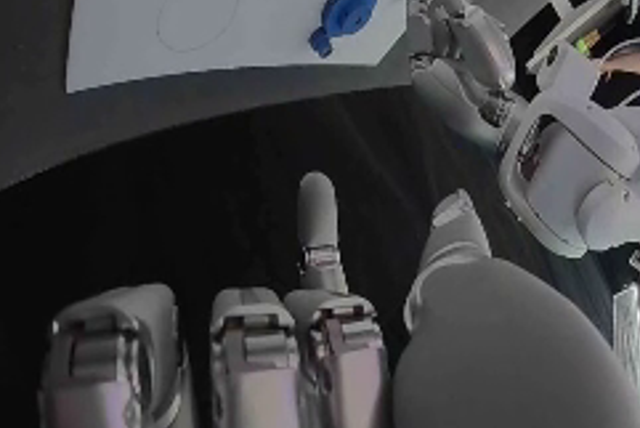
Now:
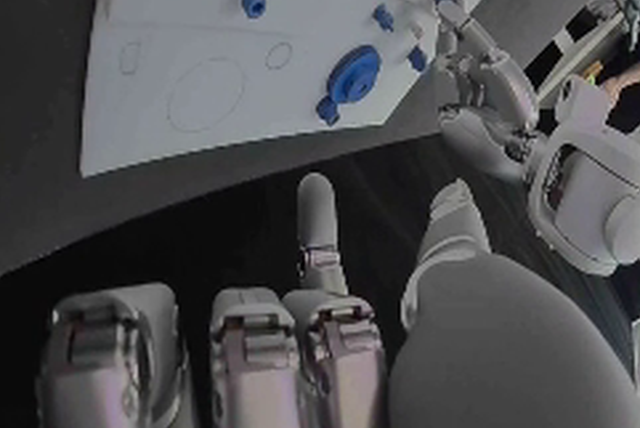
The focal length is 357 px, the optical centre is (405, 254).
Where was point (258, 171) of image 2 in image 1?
[248, 101]
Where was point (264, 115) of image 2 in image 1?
[256, 40]
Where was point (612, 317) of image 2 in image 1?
[595, 289]
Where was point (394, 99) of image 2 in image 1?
[388, 40]
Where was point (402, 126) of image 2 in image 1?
[394, 70]
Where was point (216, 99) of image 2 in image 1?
[208, 18]
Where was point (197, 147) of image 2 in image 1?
[186, 69]
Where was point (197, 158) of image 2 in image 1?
[186, 81]
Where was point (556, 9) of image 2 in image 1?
out of view
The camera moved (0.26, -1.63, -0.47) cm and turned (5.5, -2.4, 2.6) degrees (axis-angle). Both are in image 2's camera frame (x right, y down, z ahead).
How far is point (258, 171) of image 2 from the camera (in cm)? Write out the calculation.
Same point in image 1: (248, 101)
Lens distortion: too large to triangulate
Depth by eye ≈ 37.3 cm
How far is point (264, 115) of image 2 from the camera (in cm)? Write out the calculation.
Same point in image 1: (256, 40)
Lens distortion: too large to triangulate
Depth by eye ≈ 30.0 cm
